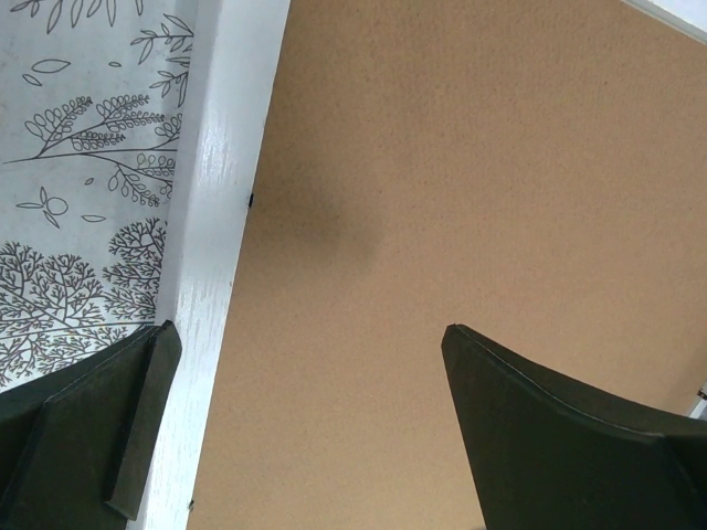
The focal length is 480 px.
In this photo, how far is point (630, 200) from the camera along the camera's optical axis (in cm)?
24.7

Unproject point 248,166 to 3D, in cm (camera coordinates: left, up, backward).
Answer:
(3.3, 3.1, -14.7)

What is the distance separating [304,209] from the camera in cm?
16.9

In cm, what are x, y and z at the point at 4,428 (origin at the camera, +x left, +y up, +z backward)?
(5.1, -2.4, -6.4)

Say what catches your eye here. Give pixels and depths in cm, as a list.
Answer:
- backing board (507, 221): 21.4 cm

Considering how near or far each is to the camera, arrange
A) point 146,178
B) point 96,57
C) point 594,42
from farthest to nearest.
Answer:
1. point 594,42
2. point 146,178
3. point 96,57

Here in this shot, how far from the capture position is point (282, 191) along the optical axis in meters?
0.162

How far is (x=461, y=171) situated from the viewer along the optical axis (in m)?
0.192

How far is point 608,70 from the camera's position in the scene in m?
0.204

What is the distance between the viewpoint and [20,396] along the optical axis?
8.1 cm

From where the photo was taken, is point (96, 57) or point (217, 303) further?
point (217, 303)

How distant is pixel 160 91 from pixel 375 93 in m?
0.069

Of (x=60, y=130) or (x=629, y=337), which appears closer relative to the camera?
(x=60, y=130)

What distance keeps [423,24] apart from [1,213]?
5.67 inches

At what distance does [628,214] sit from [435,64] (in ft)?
0.480

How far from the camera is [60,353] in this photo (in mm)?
156

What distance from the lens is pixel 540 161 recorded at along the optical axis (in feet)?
0.684

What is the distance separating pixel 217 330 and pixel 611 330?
240 mm
